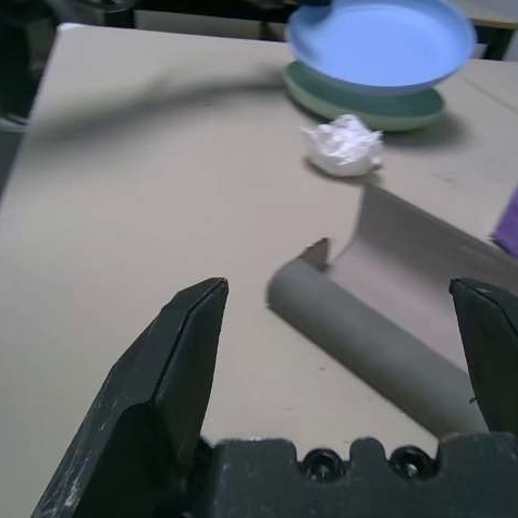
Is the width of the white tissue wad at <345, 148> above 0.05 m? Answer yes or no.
yes

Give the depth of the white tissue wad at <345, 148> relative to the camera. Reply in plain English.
Depth: 0.351 m.

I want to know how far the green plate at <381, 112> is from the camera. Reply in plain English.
That's 0.430 m.

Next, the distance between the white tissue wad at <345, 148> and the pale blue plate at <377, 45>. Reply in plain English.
I get 0.190 m.

